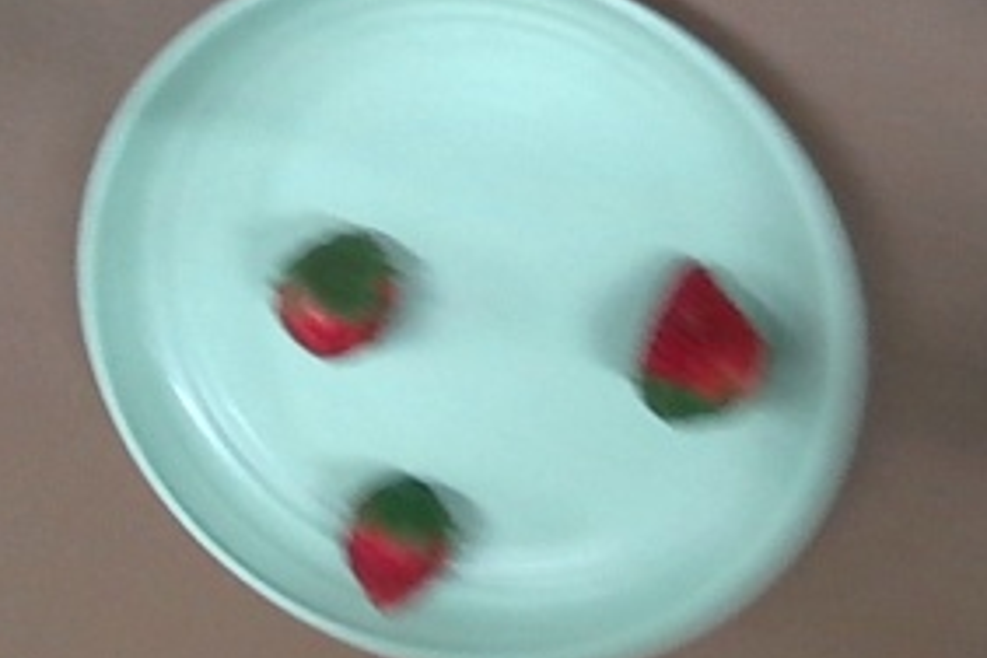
measured distance the round pale mint-green plate at (491, 110) to the small red strawberry at (397, 530):
117 mm
gripper opening for the small red strawberry at (397, 530):
30 mm
camera depth of the round pale mint-green plate:
342 mm
